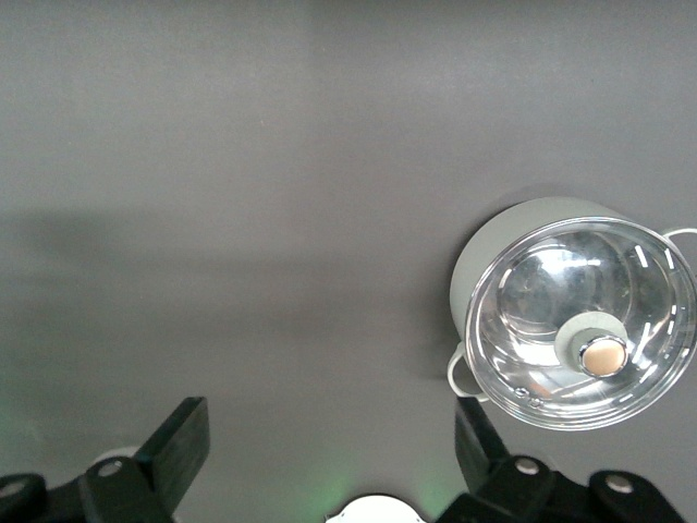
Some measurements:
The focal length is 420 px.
The point at column 270, row 473 lies at roughly 70.5 cm from the camera.
Seen from the camera, the point at column 448, row 194 lies at a depth of 54.8 cm.
From the point at column 448, row 194 to the point at column 51, row 32 it is 54.7 cm.
The distance between the camera and the point at column 138, row 292 comes out to 62.8 cm.
A string stretched from the point at column 231, row 215 to the point at column 424, row 359 would measure 34.4 cm.
Between the point at column 51, row 32 and the point at column 118, row 323, the one that lies farther from the camera is the point at column 118, row 323.
The point at column 424, row 359 is at a depth of 61.8 cm.
The camera is separated from the point at column 231, row 215 by 58.1 cm.
